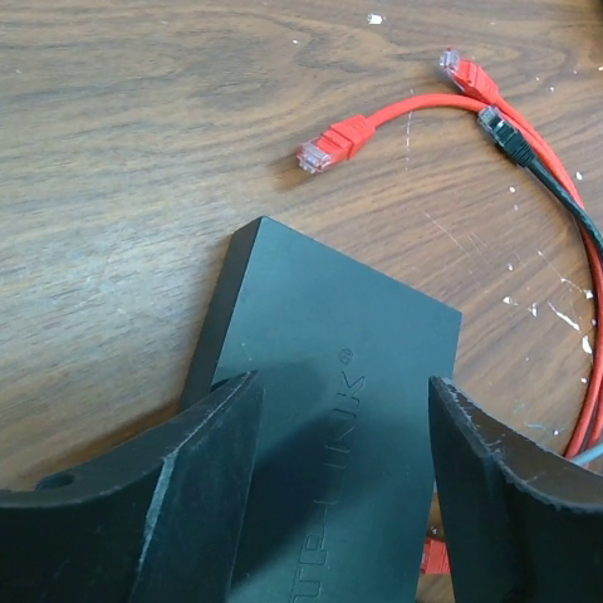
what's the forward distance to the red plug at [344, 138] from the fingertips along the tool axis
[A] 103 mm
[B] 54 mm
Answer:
[A]
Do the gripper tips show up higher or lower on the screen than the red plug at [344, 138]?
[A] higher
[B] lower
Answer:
[B]
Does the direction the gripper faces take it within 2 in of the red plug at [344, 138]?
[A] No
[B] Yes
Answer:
[B]
